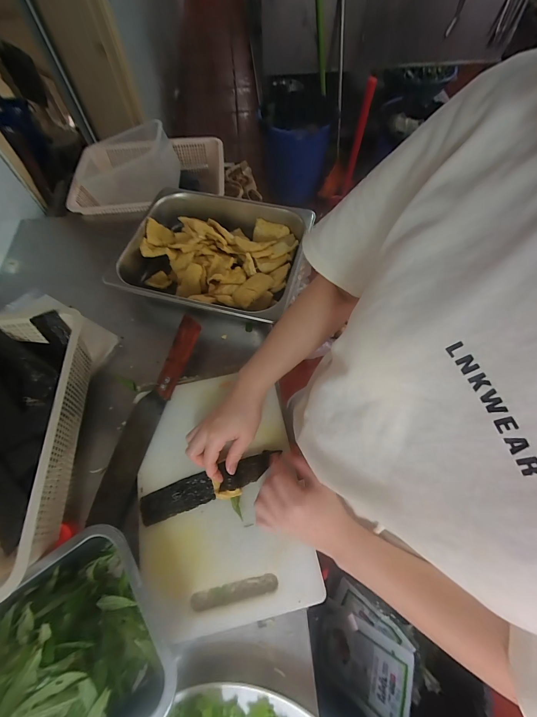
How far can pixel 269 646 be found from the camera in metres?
0.35

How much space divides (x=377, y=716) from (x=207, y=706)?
2.248 feet

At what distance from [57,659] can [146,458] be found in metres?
0.20

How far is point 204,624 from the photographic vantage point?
0.35 metres

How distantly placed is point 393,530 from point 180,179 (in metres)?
0.85

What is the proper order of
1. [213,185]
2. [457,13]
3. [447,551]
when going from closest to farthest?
[447,551] → [213,185] → [457,13]

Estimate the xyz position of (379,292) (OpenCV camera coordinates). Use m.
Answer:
(0.080, -0.048, 0.215)

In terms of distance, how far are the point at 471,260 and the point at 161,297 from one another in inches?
16.88

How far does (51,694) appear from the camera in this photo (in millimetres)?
286

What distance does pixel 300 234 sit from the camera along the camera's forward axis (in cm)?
56.8

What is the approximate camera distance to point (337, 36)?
140.5 centimetres

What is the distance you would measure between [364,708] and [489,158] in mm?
1091

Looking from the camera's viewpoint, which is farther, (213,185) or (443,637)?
(213,185)

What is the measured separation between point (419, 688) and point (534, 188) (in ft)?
3.48

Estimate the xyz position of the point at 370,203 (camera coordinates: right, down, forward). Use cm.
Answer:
(8.9, -13.5, 26.1)

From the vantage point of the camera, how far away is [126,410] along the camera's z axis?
18.43 inches

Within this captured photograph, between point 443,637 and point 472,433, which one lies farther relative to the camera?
point 443,637

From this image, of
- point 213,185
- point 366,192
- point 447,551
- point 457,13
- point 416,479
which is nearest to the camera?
point 447,551

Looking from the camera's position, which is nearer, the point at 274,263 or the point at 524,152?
the point at 524,152

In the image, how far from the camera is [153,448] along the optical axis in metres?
0.42

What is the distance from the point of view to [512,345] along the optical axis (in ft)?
0.52

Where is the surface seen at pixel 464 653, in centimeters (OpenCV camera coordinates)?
(17.2, 25.9, 26.3)

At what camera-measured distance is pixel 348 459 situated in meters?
0.27
